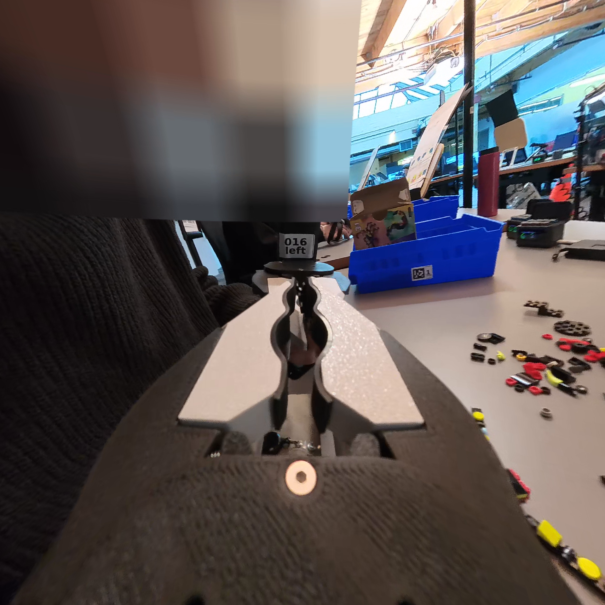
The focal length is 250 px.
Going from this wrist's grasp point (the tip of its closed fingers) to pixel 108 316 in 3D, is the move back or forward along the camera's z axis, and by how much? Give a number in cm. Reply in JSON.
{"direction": "forward", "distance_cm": 4.7}

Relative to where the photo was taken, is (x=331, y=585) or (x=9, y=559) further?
(x=9, y=559)

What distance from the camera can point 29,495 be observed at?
0.440 feet

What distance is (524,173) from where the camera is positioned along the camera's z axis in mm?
2142

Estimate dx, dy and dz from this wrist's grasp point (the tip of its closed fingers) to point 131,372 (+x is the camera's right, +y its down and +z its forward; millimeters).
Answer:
(-146, 74, 63)

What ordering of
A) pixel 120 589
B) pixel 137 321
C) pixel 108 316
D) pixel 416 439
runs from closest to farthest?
pixel 120 589
pixel 416 439
pixel 108 316
pixel 137 321

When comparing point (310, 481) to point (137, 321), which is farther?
point (137, 321)

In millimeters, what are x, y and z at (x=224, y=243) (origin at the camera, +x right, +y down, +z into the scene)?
(-355, -271, 1157)

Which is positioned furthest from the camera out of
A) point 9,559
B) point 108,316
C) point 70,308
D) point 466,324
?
point 466,324

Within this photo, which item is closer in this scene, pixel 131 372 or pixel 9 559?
pixel 9 559

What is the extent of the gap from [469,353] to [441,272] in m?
0.251

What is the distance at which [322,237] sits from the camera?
3.584 feet

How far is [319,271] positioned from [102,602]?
22.8 cm

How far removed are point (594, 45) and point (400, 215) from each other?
300.33 inches

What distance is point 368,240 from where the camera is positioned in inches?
24.14

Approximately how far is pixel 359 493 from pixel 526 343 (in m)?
0.373

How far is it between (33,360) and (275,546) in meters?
0.187

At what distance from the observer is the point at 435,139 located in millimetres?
1153

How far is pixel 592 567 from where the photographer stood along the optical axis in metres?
0.134

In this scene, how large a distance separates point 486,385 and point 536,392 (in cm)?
3.9

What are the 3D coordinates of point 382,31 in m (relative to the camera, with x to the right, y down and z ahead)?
(1.397, -4.761, 4.457)

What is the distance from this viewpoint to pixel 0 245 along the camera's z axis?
0.469ft

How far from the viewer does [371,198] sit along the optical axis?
62.0 cm

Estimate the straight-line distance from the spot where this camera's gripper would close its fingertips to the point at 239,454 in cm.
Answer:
10.8

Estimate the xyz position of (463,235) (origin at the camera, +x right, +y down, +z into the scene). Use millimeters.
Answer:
(303, -125, 477)

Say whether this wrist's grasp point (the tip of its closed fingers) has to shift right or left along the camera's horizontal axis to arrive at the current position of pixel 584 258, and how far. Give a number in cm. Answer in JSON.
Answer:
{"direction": "right", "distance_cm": 53.8}

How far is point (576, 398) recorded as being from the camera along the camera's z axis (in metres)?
0.232
